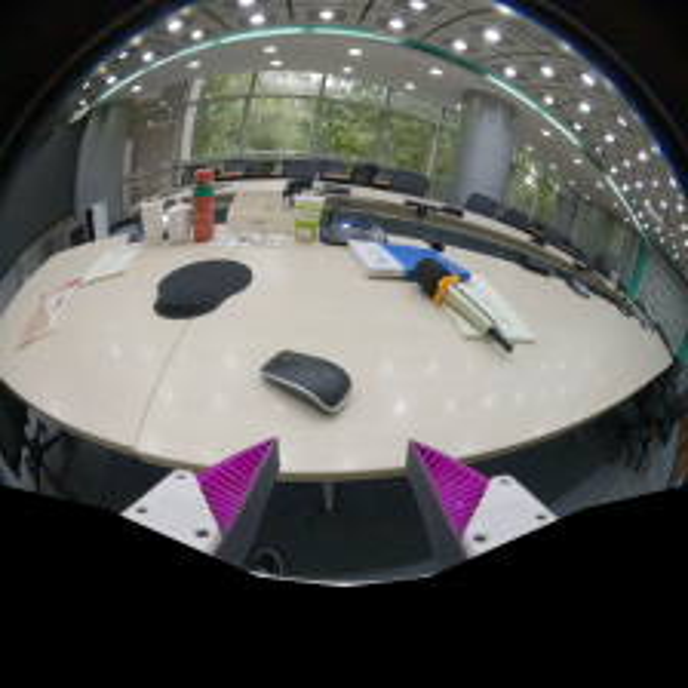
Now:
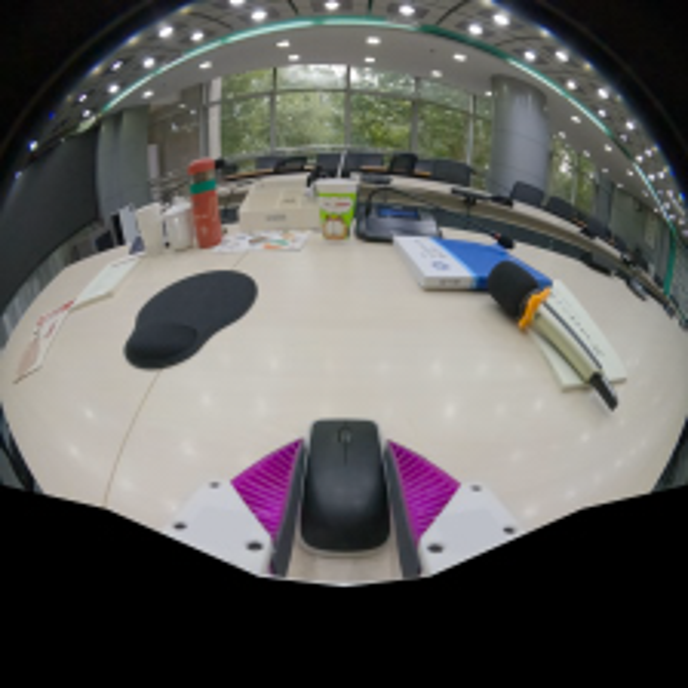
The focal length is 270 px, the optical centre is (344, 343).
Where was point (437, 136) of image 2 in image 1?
[402, 145]
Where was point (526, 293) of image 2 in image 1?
[439, 278]
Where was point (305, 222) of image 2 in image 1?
[281, 227]
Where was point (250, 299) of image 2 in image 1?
[248, 278]
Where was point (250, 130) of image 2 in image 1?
[219, 130]
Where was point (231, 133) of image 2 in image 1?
[202, 133]
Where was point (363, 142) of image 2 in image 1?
[328, 149]
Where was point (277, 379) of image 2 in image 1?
[275, 322]
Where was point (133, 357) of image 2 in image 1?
[164, 311]
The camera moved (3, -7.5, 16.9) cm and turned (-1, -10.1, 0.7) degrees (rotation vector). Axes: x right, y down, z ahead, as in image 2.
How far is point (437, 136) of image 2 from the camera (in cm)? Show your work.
Same point in image 1: (402, 145)
Lens distortion: too large to triangulate
Depth by eye ≈ 385.9 cm
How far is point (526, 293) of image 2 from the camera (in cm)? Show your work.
Same point in image 1: (439, 278)
Lens distortion: too large to triangulate
Depth by eye ≈ 30.0 cm
